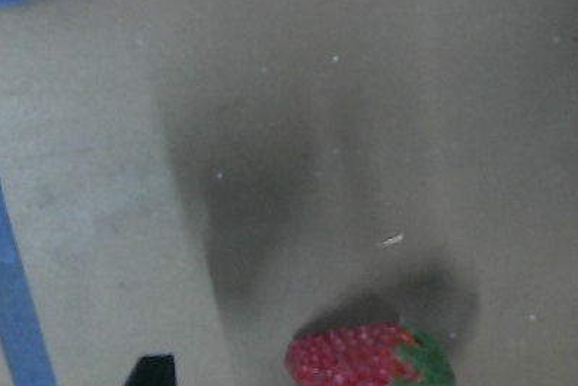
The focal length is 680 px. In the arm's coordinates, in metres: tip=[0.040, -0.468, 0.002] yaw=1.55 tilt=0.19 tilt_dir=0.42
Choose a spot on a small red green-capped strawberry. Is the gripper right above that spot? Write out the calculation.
Small red green-capped strawberry: pixel (374, 382)
Spot straight below the gripper: (378, 366)
Error right in the image: about -0.003 m
Error up in the image: about 0.008 m (measured in the arm's xy plane; from this camera angle, the point appears below the landing spot)
Image right, in the arm's axes = (cos(yaw), sin(yaw)) = (cos(1.55), sin(1.55)) = (0.021, 1.000)
Image up, in the arm's axes = (-sin(yaw), cos(yaw)) = (-1.000, 0.021)
Move = error right * image right + error up * image up = -0.003 * (0.021, 1.000) + 0.008 * (-1.000, 0.021) = (-0.008, -0.003) m
Goal = tip + move = (0.040, -0.468) + (-0.008, -0.003) = (0.032, -0.471) m
Distance to move = sqrt((-0.008)^2 + (-0.003)^2) = 0.009 m
Lined up (within 0.02 m)? 0.009 < 0.02, so yes
